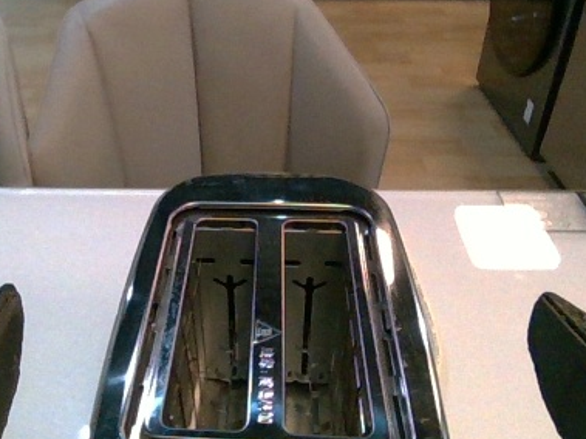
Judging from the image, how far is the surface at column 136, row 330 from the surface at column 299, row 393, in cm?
Best guess: 19.7 centimeters.

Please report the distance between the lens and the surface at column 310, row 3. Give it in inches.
34.5 inches or so.

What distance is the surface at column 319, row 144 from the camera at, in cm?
88.0 centimeters, roughly.

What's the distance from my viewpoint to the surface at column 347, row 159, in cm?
It's roughly 87.2 centimeters from the lens.

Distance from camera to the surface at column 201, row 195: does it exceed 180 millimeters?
yes

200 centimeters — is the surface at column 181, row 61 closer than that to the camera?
yes

